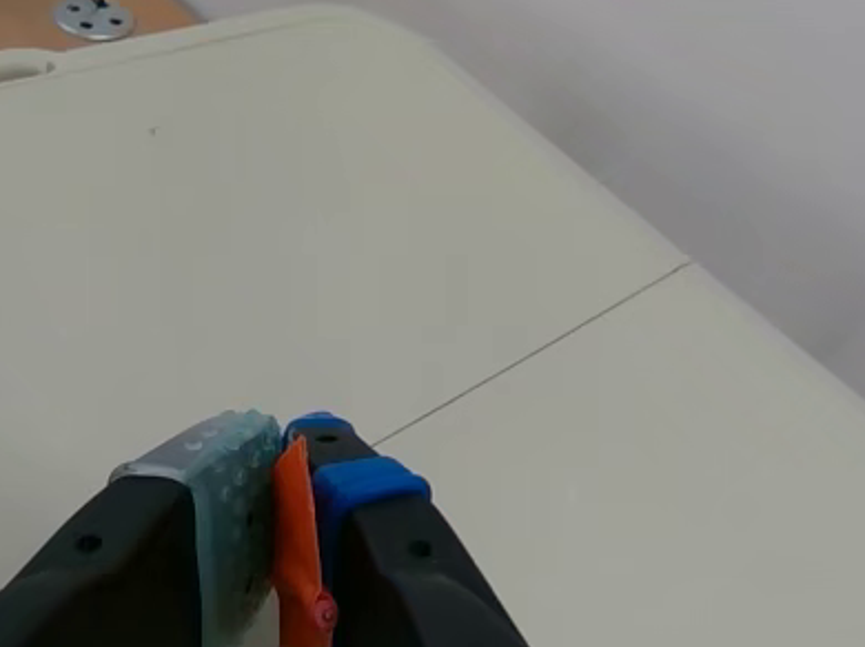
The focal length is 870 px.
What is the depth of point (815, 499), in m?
0.368
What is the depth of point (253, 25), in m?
0.483
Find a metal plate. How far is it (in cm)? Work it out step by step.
Pixel: (87, 21)
Endpoints: (54, 11), (134, 27)
Size in pixels = sqrt((134 - 54)**2 + (27 - 11)**2) = 82 px
Real size ~ 7.6 cm
Depth = focal length * real size / size in pixels = 870 * 7.6 / 82 = 80.6 cm
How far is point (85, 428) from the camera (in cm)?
30.8
